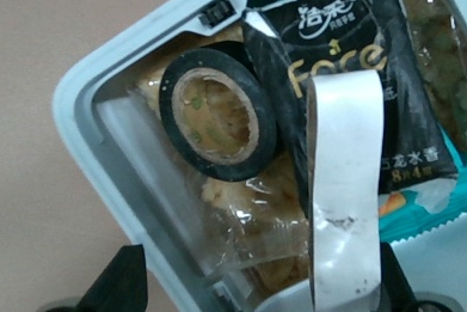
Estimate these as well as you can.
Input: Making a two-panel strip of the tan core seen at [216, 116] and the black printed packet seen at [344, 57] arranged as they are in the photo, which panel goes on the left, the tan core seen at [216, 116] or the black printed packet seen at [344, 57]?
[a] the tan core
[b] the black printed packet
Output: a
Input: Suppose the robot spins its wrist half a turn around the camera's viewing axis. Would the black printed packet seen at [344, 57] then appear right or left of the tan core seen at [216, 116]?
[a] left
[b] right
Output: a
